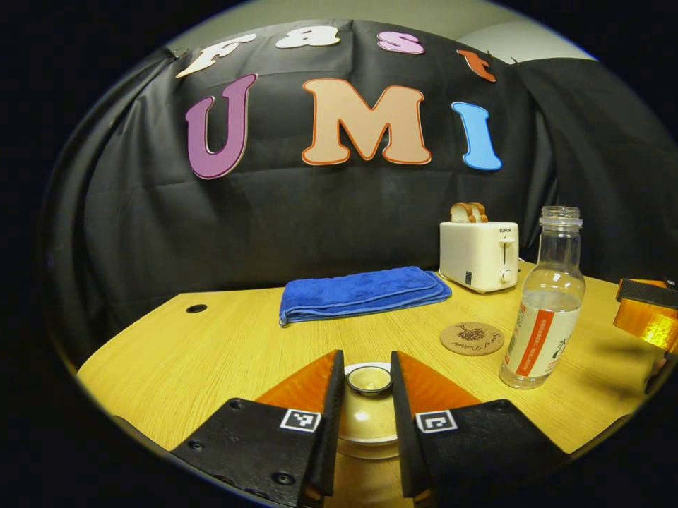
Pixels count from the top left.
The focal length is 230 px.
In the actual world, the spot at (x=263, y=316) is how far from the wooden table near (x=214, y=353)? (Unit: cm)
14.5 centimeters
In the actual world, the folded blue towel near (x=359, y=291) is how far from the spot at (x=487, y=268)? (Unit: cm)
26.3 centimeters
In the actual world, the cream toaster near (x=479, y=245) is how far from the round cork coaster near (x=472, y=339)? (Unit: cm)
22.4 centimeters
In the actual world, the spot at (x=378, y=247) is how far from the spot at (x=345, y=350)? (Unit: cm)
35.9 centimeters
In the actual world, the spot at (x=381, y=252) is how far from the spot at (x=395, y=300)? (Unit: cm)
21.1 centimeters
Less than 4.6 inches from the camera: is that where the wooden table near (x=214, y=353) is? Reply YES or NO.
NO
